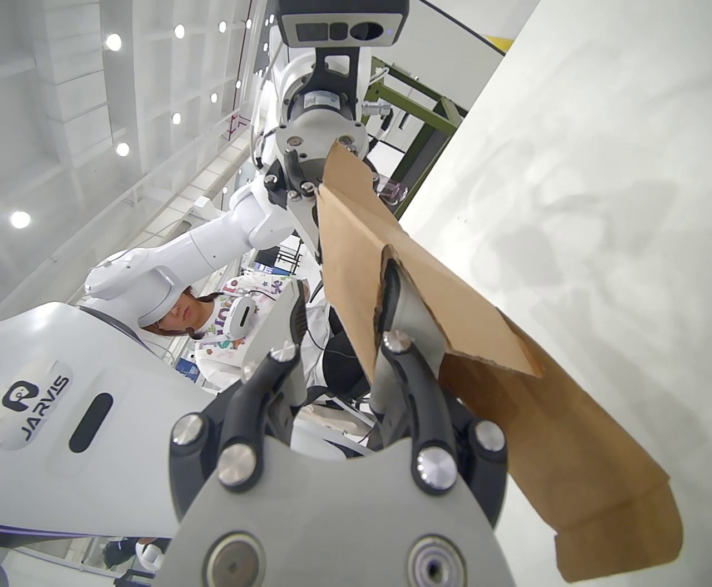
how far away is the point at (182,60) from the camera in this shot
Estimated at 4.07m.

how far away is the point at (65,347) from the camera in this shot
Estimated at 0.30m.

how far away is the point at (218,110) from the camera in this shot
Estimated at 5.54m.

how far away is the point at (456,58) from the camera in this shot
Estimated at 1.06m.

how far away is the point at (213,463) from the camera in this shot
Estimated at 0.06m.

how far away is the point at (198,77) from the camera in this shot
Estimated at 4.54m.

